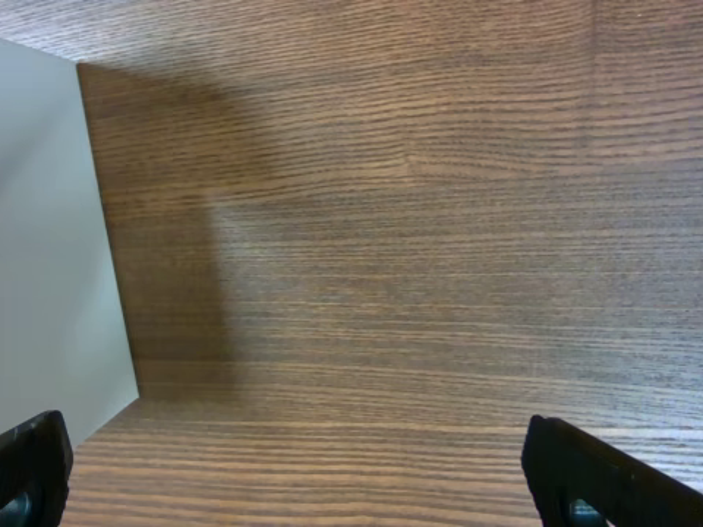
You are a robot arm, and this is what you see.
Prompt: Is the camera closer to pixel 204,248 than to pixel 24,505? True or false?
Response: False

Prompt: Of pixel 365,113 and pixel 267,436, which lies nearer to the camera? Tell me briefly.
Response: Pixel 365,113 sits closer.

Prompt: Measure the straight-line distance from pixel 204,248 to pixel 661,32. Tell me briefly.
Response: approx 22.0 centimetres

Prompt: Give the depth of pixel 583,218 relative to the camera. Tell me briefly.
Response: I'd estimate 21.5 centimetres.

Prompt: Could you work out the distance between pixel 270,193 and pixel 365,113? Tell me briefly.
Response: Approximately 5.9 centimetres.

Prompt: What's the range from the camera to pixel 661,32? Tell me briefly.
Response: Depth: 19.8 centimetres.

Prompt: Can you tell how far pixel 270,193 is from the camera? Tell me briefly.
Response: Approximately 23.1 centimetres.

